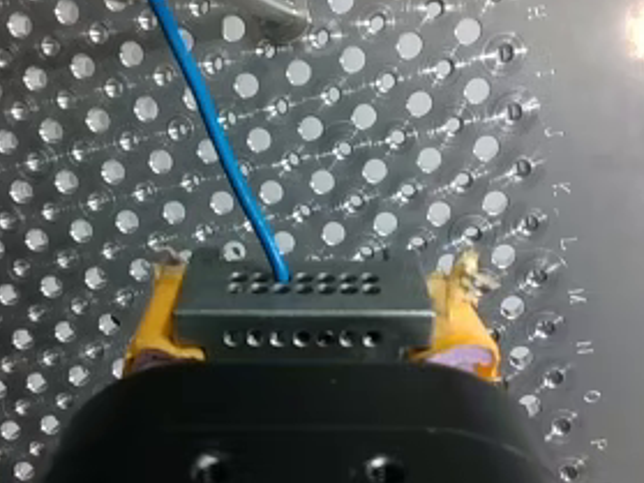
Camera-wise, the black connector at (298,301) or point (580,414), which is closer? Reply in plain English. Of the two, the black connector at (298,301) and point (580,414), the one nearest the camera is the black connector at (298,301).
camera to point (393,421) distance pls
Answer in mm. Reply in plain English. Point (393,421) lies at roughly 80 mm from the camera.
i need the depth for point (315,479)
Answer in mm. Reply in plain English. Point (315,479) has a depth from the camera of 72 mm.
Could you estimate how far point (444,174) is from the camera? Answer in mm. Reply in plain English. Along the camera's viewing axis, point (444,174) is 254 mm out.
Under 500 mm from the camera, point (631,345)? Yes
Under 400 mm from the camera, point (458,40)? Yes
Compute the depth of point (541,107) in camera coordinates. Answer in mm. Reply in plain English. The depth of point (541,107) is 244 mm.
